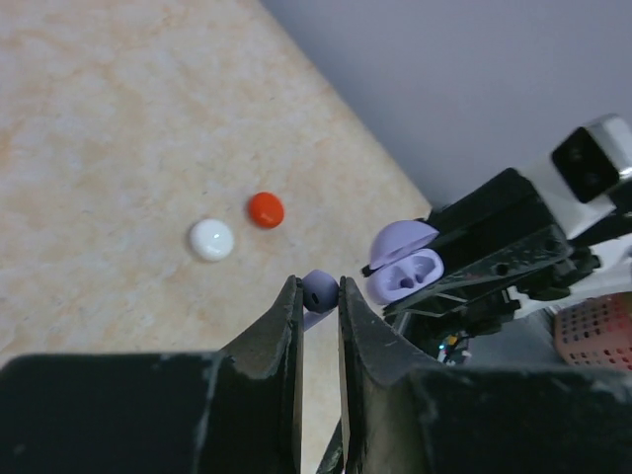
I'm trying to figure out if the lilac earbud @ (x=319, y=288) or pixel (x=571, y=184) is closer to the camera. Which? the lilac earbud @ (x=319, y=288)
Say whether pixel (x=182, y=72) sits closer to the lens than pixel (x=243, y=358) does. nope
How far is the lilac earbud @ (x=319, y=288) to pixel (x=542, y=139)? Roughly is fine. 28 inches
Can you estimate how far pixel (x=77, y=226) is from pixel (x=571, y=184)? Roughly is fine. 16 inches
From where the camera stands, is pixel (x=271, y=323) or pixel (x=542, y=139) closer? pixel (x=271, y=323)
